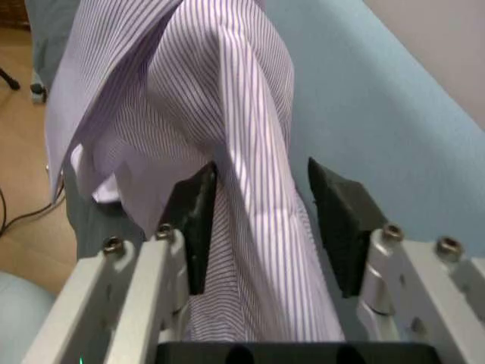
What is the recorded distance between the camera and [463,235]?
46.9cm
